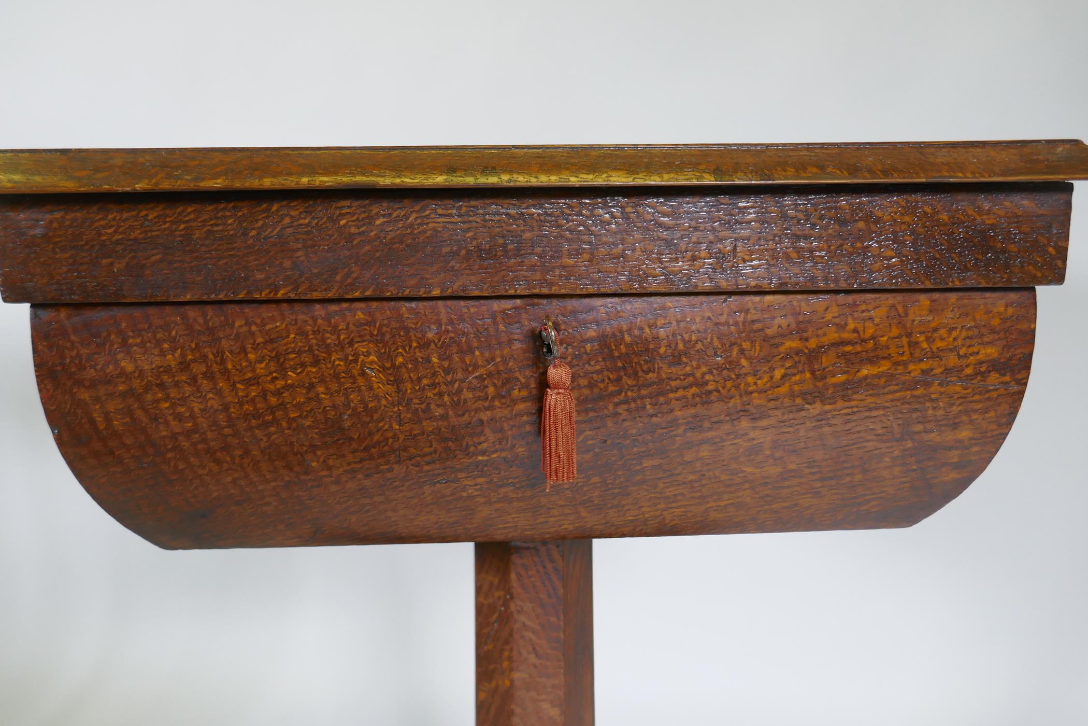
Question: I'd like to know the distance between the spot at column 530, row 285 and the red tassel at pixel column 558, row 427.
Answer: 0.065 meters

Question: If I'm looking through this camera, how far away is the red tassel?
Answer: 0.702 meters

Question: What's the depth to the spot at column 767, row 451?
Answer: 0.732 meters

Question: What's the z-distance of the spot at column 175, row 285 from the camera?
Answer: 0.698 meters

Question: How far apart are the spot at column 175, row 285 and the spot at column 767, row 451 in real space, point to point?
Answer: 0.281 meters

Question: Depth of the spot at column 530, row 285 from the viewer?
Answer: 0.707 meters

